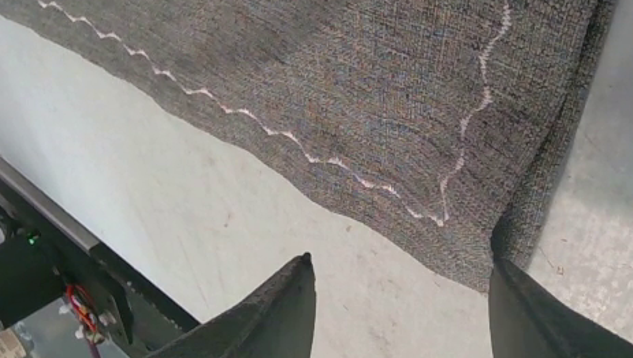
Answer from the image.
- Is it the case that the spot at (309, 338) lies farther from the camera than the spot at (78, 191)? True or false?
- false
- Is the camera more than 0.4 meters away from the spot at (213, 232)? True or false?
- false
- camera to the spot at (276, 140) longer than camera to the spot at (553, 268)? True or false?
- true
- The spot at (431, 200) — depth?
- Around 0.182 meters.
